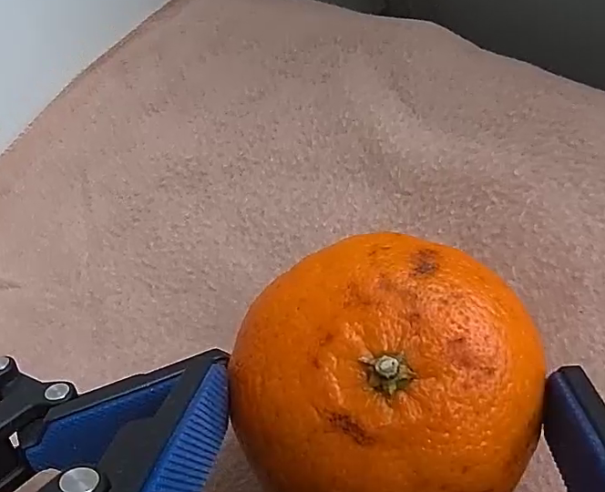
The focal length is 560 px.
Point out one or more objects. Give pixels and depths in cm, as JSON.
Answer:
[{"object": "pink towel", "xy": [378, 135], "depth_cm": 20.2}, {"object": "big orange", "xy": [387, 390], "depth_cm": 9.7}]

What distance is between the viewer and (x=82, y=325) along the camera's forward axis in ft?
0.691

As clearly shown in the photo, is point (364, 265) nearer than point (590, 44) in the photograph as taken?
Yes

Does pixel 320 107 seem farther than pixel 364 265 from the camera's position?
Yes

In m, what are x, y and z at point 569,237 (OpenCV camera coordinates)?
(0.079, -0.002, 0.154)

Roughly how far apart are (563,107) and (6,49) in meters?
0.275

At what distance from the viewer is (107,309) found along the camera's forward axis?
0.687 feet

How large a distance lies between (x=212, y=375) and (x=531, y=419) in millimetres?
65

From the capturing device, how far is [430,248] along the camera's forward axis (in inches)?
4.60

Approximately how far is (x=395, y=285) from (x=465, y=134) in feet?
0.336

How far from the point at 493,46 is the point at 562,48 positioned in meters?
0.064

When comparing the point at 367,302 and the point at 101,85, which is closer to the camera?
the point at 367,302

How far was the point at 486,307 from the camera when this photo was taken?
0.105 metres

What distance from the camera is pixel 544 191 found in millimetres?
165

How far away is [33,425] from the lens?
0.121 m

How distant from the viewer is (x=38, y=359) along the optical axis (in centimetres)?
21.1

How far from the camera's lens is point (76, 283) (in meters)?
0.224

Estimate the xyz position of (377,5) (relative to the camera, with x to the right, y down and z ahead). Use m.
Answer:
(0.060, -0.205, 0.445)
